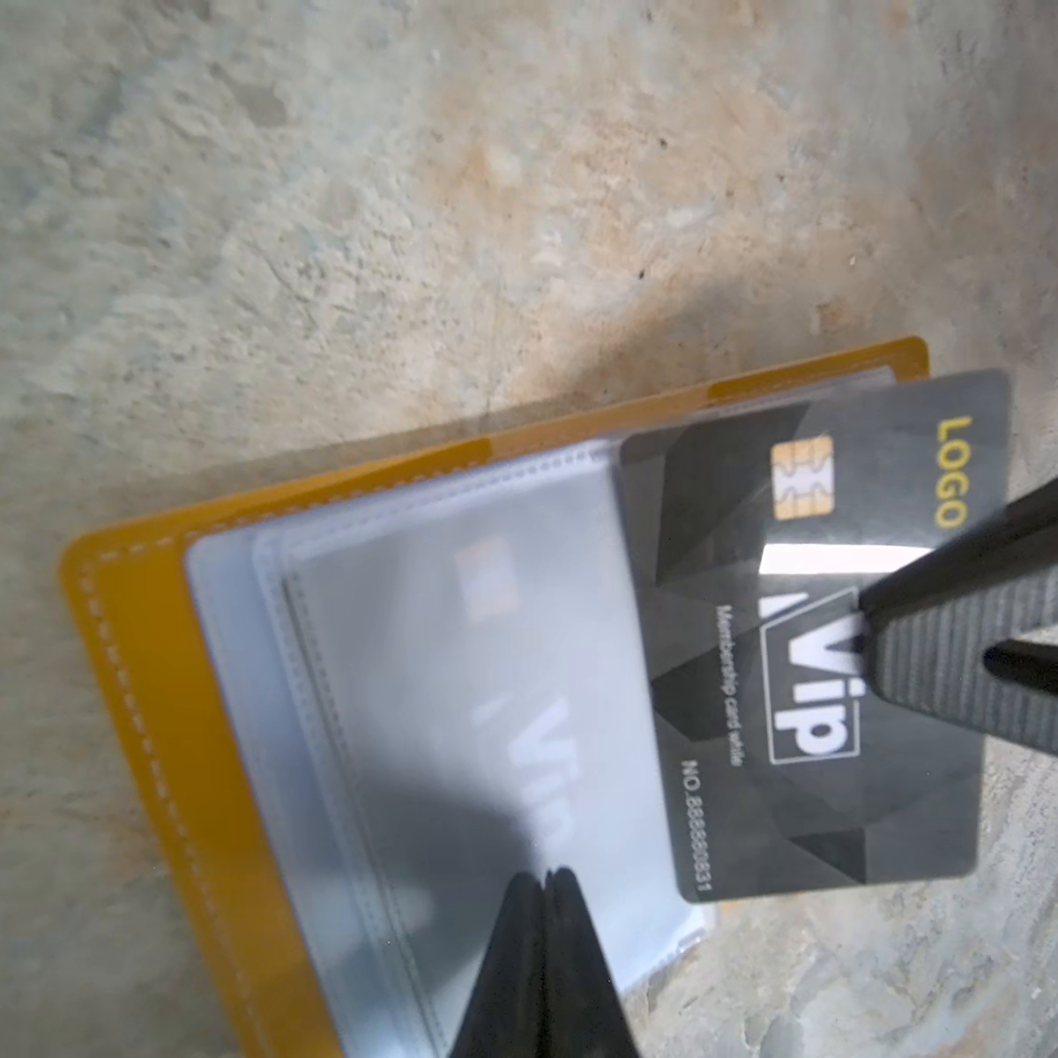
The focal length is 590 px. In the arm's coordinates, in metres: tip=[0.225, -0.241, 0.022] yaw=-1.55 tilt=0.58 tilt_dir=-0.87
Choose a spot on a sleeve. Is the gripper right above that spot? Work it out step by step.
Sleeve: pixel (538, 759)
Going straight down, the gripper lands at: (529, 869)
Error right in the image ~ 0.001 m
Error up in the image ~ 0.018 m
Image right, in the arm's axes = (cos(yaw), sin(yaw)) = (cos(-1.55), sin(-1.55)) = (0.021, -1.000)
Image up, in the arm's axes = (-sin(yaw), cos(yaw)) = (1.000, 0.021)
Move = error right * image right + error up * image up = 0.001 * (0.021, -1.000) + 0.018 * (1.000, 0.021) = (0.018, -0.001) m
Target = tip + move = (0.225, -0.241) + (0.018, -0.001) = (0.243, -0.242) m
Length of the move = sqrt(0.018**2 + (-0.001)**2) = 0.018 m
Lined up (within 0.02 m)? 0.018 < 0.02, so yes
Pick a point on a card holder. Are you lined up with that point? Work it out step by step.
Card holder: pixel (135, 659)
Going straight down, the gripper lands at: (529, 869)
Error right in the image ~ -0.053 m
Error up in the image ~ 0.041 m
Image right, in the arm's axes = (cos(yaw), sin(yaw)) = (cos(-1.55), sin(-1.55)) = (0.021, -1.000)
Image up, in the arm's axes = (-sin(yaw), cos(yaw)) = (1.000, 0.021)
Move = error right * image right + error up * image up = -0.053 * (0.021, -1.000) + 0.041 * (1.000, 0.021) = (0.040, 0.054) m
Target = tip + move = (0.225, -0.241) + (0.040, 0.054) = (0.265, -0.187) m
Length of the move = sqrt(0.040**2 + 0.054**2) = 0.067 m
Lined up (within 0.02 m)? 0.067 >= 0.02, so no
